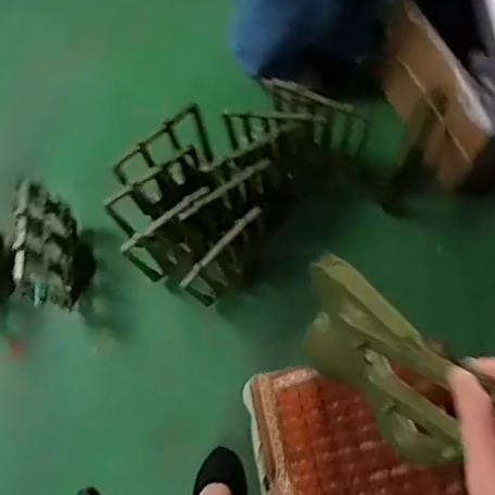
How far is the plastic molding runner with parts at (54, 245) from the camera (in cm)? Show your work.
Opposite edges: (38, 182), (36, 304)
Actual size ≈ 25.9 cm
Apparent size = √((38 - 36)² + (304 - 182)²) = 122 px
Focal length ≈ 650 px
Distance from the camera = focal length · actual size / apparent size = 650 · 25.9 / 122 = 138.0 cm
